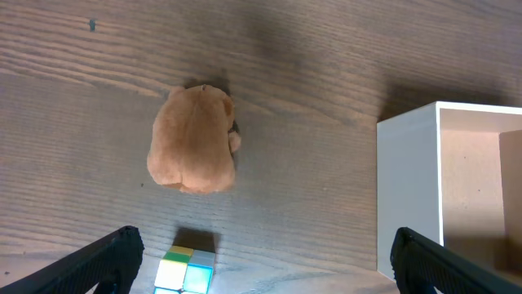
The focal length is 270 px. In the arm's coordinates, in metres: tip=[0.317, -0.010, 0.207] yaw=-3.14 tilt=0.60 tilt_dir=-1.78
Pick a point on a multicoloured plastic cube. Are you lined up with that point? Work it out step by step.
Multicoloured plastic cube: pixel (185, 269)
Spot straight below the gripper: (234, 200)
Gap right in the picture ≈ -0.047 m
Gap up in the picture ≈ -0.063 m
Picture right, in the arm's axes = (cos(yaw), sin(yaw)) = (cos(-3.14), sin(-3.14)) = (-1.000, -0.002)
Picture up, in the arm's axes = (-sin(yaw), cos(yaw)) = (0.002, -1.000)
Move = gap right · picture right + gap up · picture up = -0.047 · (-1.000, -0.002) + (-0.063) · (0.002, -1.000) = (0.047, 0.063) m
Target = tip + move = (0.317, -0.010) + (0.047, 0.063) = (0.364, 0.053) m
Length of the move = √(0.047² + 0.063²) = 0.079 m
Lined up (within 0.02 m)? 0.079 ≥ 0.02, so no
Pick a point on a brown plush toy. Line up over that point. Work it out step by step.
Brown plush toy: pixel (194, 144)
Spot straight below the gripper: (234, 200)
Gap right in the picture ≈ -0.040 m
Gap up in the picture ≈ 0.053 m
Picture right, in the arm's axes = (cos(yaw), sin(yaw)) = (cos(-3.14), sin(-3.14)) = (-1.000, -0.002)
Picture up, in the arm's axes = (-sin(yaw), cos(yaw)) = (0.002, -1.000)
Move = gap right · picture right + gap up · picture up = -0.040 · (-1.000, -0.002) + 0.053 · (0.002, -1.000) = (0.040, -0.053) m
Target = tip + move = (0.317, -0.010) + (0.040, -0.053) = (0.357, -0.063) m
Length of the move = √(0.040² + (-0.053)²) = 0.066 m
Lined up before the move (within 0.02 m)? 0.066 ≥ 0.02, so no
